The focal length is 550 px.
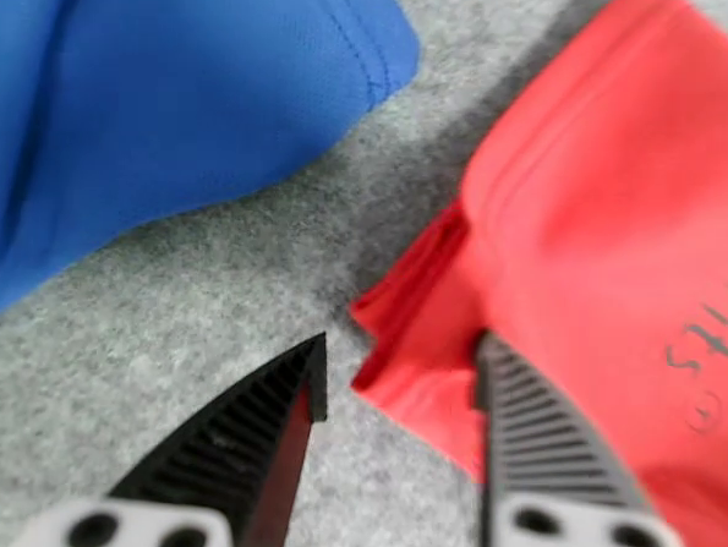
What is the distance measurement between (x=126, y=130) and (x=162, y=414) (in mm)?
71

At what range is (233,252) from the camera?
145 millimetres

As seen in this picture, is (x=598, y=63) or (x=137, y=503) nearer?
(x=137, y=503)

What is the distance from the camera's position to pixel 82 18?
13.4 centimetres

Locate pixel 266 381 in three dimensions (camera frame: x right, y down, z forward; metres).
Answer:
(-0.020, 0.022, 0.113)

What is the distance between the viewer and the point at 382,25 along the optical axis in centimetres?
14.1

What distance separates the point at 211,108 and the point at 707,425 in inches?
6.14

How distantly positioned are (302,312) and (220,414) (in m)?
0.051

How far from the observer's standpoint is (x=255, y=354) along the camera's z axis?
0.144 metres

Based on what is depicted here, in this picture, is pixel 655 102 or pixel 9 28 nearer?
pixel 9 28

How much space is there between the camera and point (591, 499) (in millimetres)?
80

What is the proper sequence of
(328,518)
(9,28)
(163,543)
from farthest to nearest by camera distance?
(328,518) → (9,28) → (163,543)

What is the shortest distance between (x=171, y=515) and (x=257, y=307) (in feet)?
0.247

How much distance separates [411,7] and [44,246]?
117 mm

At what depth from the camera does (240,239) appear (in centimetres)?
14.5

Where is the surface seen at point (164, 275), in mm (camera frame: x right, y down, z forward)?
(-51, 1, 141)

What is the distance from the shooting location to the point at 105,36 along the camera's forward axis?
0.441 feet

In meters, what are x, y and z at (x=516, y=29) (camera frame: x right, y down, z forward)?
(0.045, -0.072, 0.164)

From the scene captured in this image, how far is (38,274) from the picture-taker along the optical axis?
0.426 ft

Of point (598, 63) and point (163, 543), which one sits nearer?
point (163, 543)

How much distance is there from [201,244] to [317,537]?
0.082 meters

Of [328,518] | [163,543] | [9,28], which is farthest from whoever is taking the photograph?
[328,518]

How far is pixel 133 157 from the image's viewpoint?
0.441 ft
